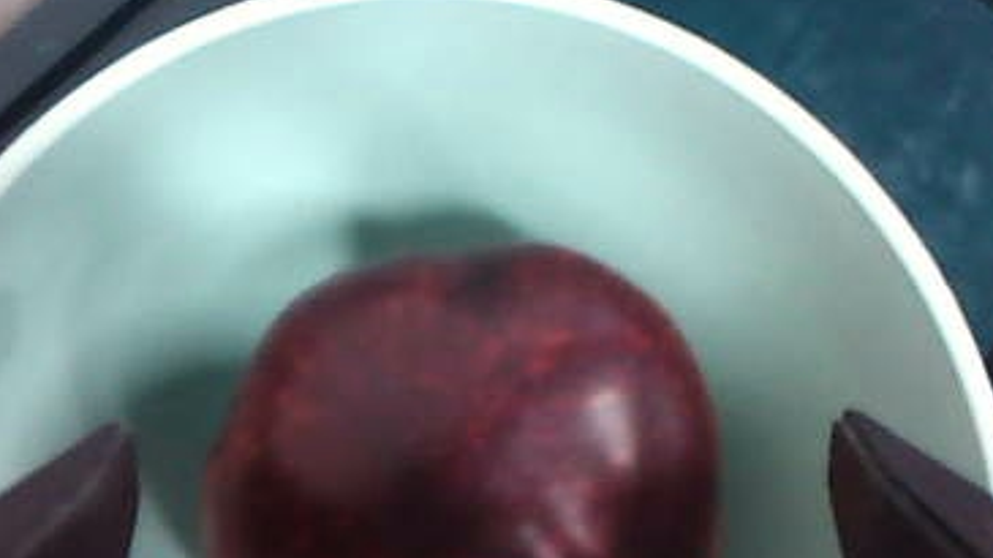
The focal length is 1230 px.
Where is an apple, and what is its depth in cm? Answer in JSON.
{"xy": [458, 494], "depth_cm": 12.8}
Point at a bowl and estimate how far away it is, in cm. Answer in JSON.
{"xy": [314, 129], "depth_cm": 16.8}
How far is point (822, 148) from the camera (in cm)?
14.6
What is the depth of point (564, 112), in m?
0.167
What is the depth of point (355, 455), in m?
0.132
